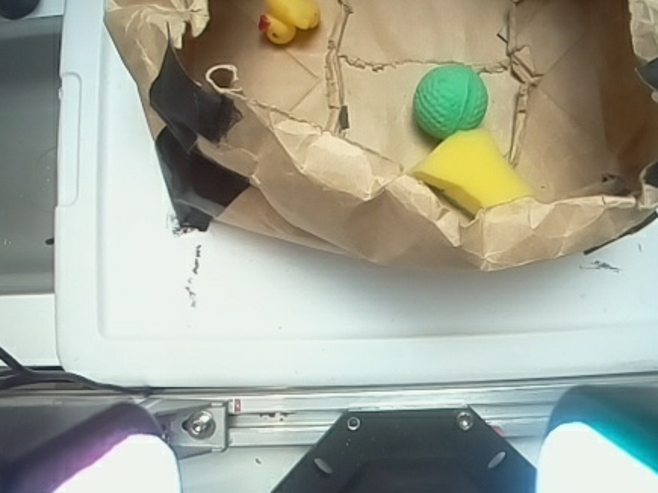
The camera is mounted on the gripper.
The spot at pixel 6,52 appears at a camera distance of 0.318 m.
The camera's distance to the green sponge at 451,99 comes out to 0.265 m.
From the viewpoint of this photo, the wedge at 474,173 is 0.261 m away.
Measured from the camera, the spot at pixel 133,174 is 0.290 m away.
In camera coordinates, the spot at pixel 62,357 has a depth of 0.284 m.
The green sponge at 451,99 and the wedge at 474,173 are 0.042 m apart.
